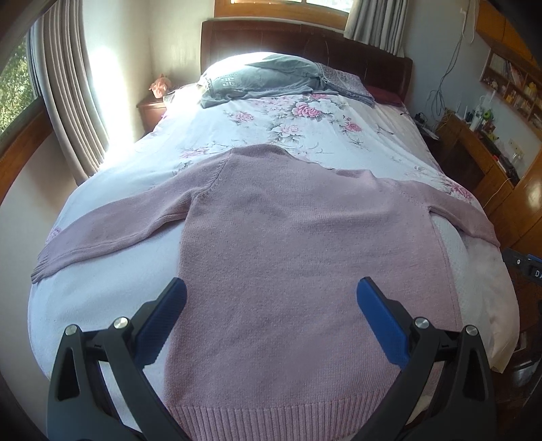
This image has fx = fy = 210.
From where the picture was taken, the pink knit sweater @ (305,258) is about 29 cm away.
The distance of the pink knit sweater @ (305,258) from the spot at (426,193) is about 36 cm.
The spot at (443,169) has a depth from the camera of 165 cm.
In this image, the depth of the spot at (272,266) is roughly 28 cm.
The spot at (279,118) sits 87 cm from the camera.
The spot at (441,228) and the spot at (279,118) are 80 cm apart.
